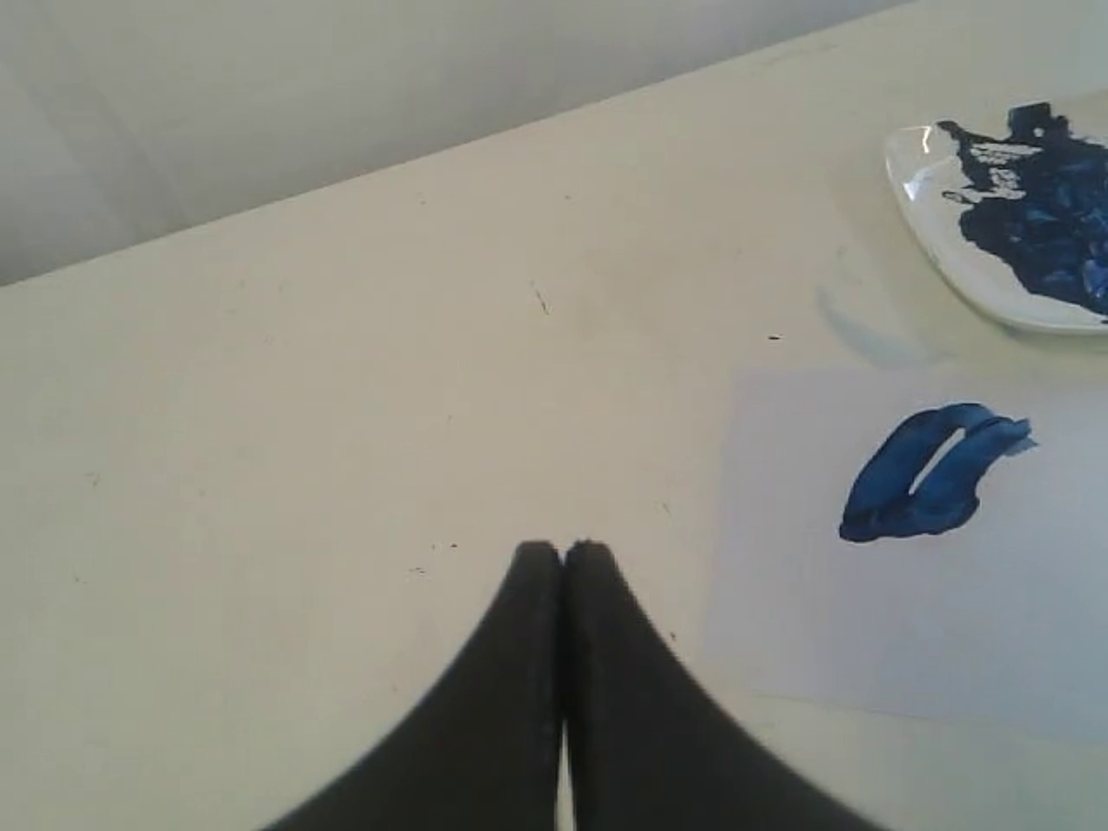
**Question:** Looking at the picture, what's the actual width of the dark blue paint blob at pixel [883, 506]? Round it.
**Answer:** Just about 6 cm.

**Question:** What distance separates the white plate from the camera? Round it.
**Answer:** The camera is 62 cm from the white plate.

